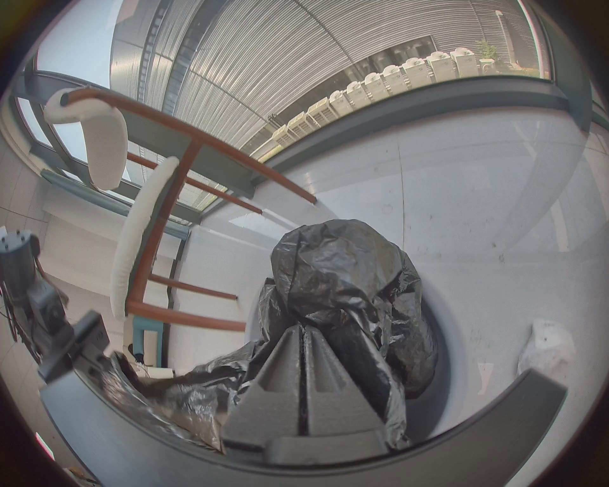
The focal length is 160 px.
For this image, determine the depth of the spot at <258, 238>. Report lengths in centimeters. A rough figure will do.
About 73 cm.

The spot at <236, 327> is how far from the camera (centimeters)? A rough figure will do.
About 34 cm.

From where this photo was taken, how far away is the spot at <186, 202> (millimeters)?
About 1697 mm.

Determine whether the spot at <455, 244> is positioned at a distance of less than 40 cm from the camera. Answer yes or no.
Yes.

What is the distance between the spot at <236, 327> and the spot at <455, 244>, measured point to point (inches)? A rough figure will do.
About 19 in.

